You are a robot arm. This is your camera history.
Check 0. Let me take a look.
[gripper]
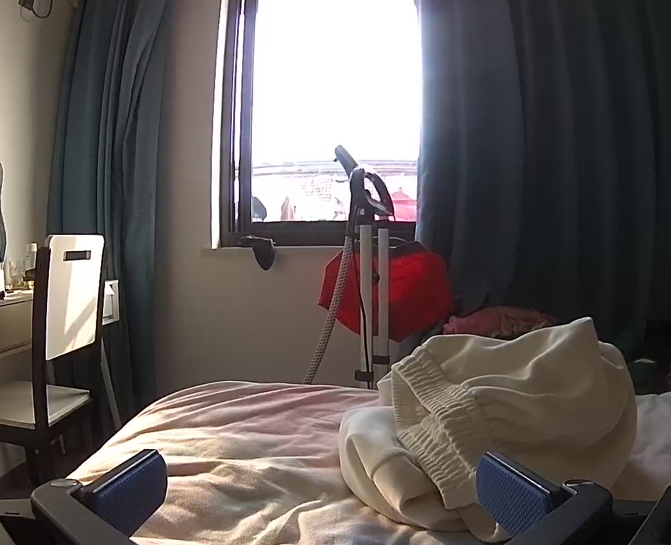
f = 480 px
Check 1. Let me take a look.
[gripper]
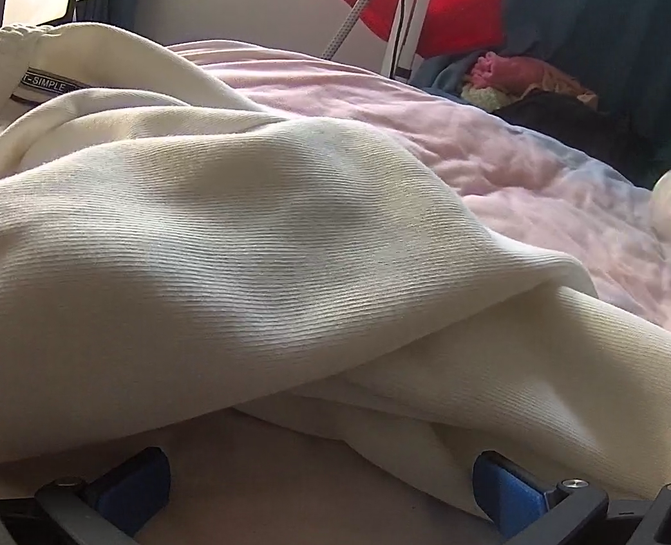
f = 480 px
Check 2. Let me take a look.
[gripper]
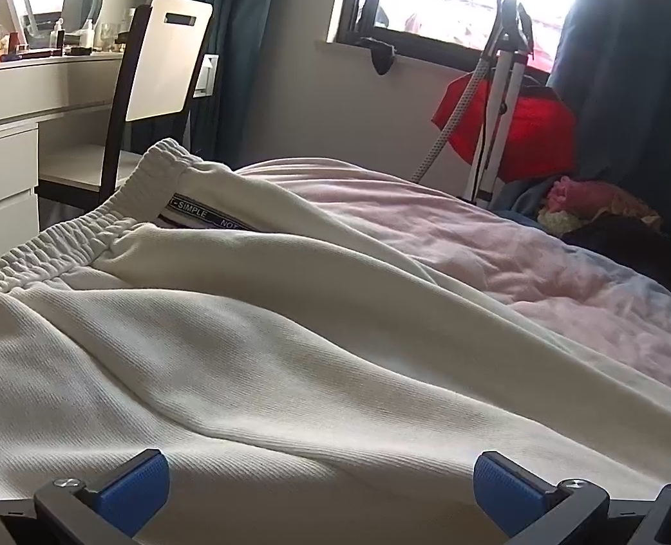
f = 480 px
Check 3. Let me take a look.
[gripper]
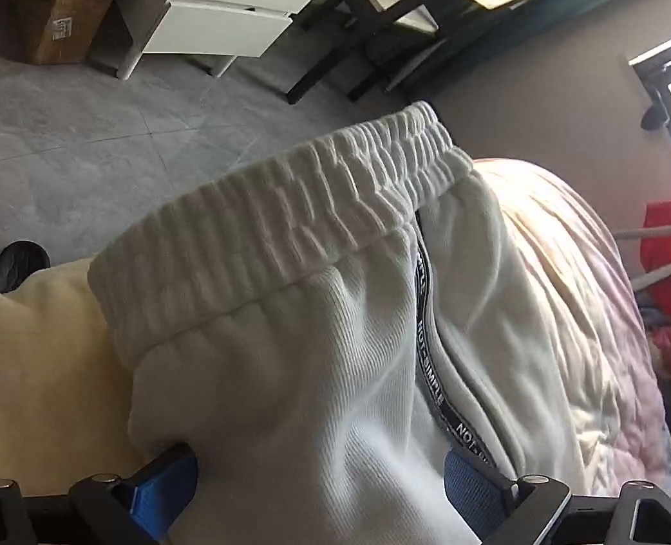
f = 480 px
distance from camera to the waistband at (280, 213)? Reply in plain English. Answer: Roughly 0.13 m.
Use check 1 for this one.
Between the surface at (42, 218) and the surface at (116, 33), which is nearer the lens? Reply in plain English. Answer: The surface at (42, 218) is the nearer one.
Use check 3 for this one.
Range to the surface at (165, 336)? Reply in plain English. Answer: I'd say 0.13 m.
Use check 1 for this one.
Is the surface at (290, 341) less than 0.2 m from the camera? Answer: Yes.
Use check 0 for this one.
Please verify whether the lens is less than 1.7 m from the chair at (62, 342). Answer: Yes.
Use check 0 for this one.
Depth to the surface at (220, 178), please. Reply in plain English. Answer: 1.94 m, roughly.
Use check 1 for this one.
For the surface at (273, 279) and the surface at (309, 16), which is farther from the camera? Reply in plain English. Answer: Probably the surface at (309, 16).
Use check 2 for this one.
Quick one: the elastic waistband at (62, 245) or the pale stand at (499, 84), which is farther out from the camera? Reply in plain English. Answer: The pale stand, I'd say.
